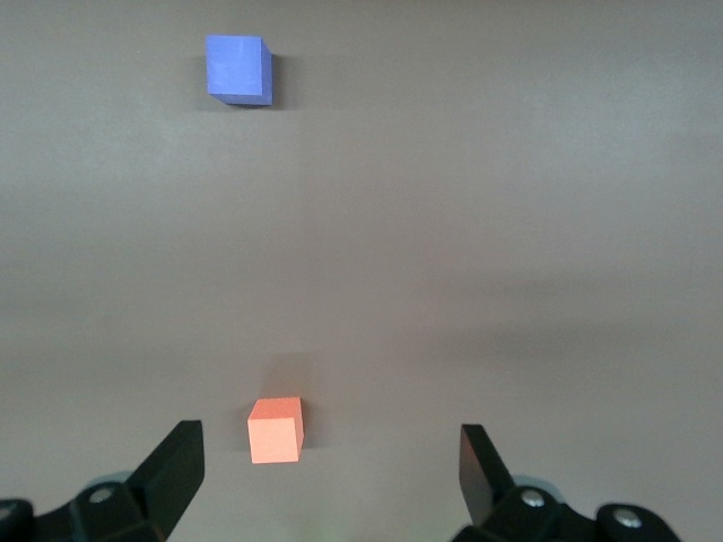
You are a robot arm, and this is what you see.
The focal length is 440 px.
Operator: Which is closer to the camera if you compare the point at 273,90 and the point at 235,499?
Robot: point at 273,90
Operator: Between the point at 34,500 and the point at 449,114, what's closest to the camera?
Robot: point at 449,114
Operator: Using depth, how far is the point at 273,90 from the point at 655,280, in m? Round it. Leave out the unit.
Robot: 0.56
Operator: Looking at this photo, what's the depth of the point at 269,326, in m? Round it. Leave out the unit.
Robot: 0.59
